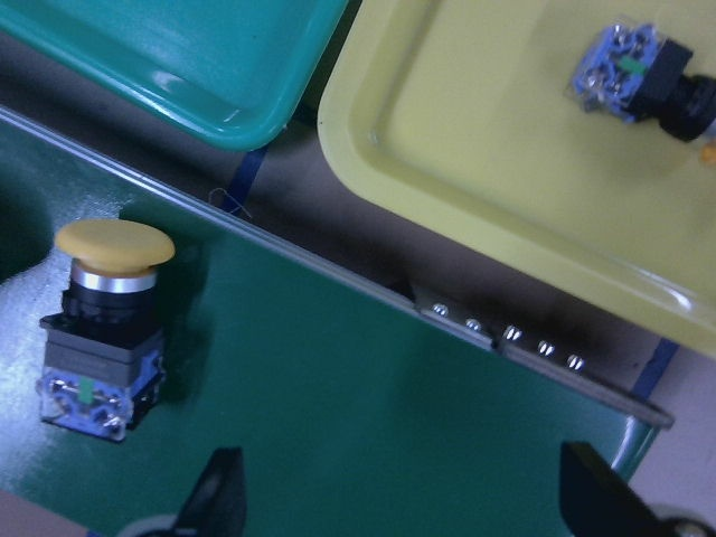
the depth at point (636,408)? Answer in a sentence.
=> In camera coordinates, point (636,408) has a depth of 20 cm.
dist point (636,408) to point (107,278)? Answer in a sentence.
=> Between point (636,408) and point (107,278), the distance is 20 cm.
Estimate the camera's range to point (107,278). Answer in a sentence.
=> Point (107,278) lies at roughly 18 cm from the camera.
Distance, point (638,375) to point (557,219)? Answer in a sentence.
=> Point (557,219) lies at a distance from point (638,375) of about 9 cm.
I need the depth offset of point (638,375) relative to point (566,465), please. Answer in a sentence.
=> The depth of point (638,375) minus the depth of point (566,465) comes out to 13 cm.
